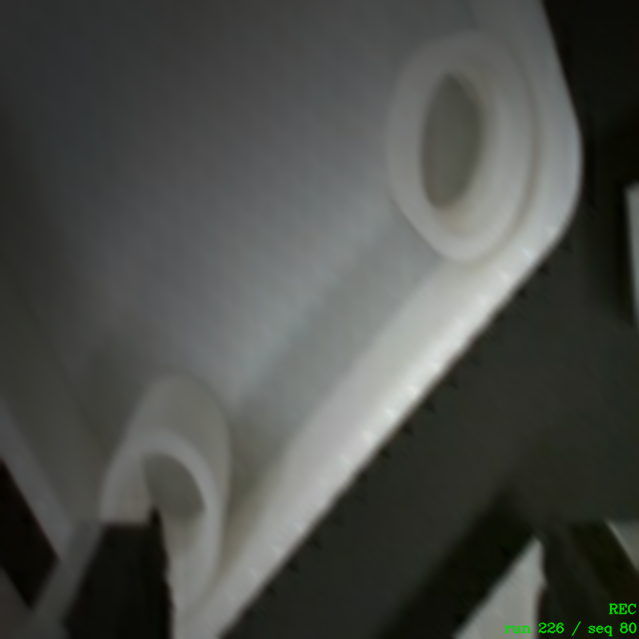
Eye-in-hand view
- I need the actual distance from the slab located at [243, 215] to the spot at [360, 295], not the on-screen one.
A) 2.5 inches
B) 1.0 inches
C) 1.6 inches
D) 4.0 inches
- C)
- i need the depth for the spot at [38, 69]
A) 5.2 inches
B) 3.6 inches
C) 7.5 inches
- A)
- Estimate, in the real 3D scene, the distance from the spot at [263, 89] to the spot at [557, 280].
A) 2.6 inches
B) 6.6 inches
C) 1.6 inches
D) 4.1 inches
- D)
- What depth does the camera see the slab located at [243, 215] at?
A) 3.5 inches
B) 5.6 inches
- B)
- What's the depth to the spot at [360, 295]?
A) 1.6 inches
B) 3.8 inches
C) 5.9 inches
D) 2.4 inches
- C)
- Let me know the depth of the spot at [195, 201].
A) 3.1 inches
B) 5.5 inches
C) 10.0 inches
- B)
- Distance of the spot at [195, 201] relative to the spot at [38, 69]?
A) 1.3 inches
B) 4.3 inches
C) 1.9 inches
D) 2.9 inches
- C)
